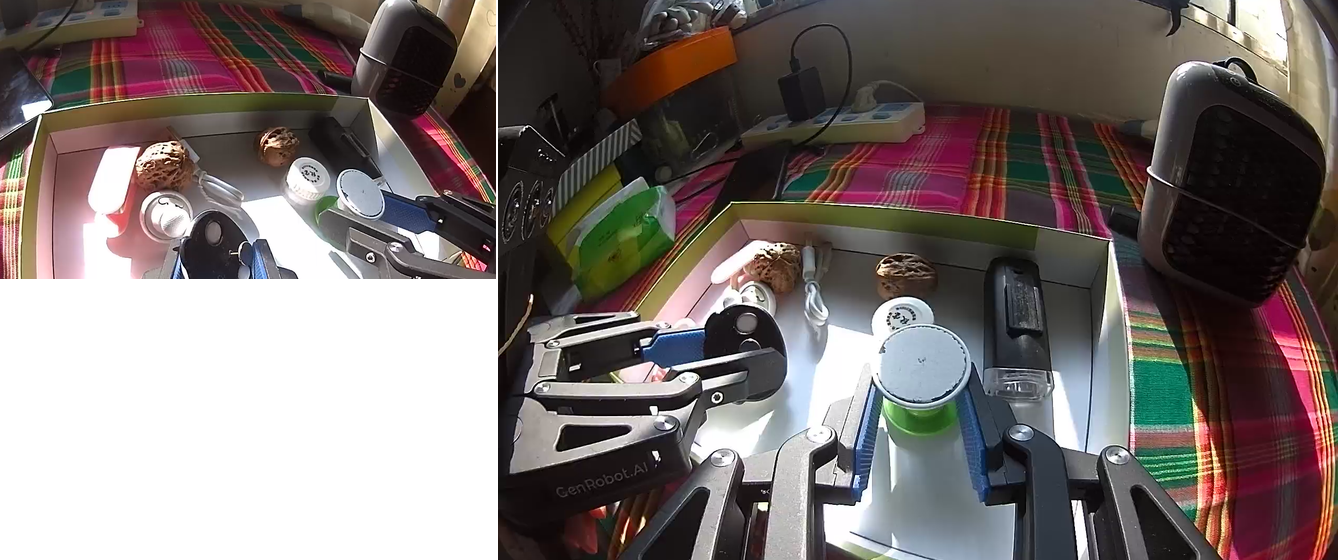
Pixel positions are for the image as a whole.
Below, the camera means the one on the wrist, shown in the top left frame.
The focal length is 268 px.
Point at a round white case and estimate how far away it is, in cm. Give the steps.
Location: (164, 216)
Endpoints: (158, 242), (174, 190)
Span in the image = sqrt((174 - 158)^2 + (242 - 190)^2) = 54 px
True span ≈ 2.6 cm
Depth = focal length * true span / span in the image = 268 * 2.6 / 54 = 12.9 cm
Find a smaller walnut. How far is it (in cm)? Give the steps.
Location: (277, 147)
Endpoints: (268, 165), (283, 127)
Span in the image = sqrt((283 - 268)^2 + (165 - 127)^2) = 41 px
True span ≈ 2.6 cm
Depth = focal length * true span / span in the image = 268 * 2.6 / 41 = 17.0 cm
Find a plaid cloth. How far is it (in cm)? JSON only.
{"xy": [175, 58], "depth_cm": 24.1}
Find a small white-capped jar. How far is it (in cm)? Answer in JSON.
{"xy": [308, 180], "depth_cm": 14.9}
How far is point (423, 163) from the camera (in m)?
0.224
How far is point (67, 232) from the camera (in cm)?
12.3
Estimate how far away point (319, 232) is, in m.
0.152
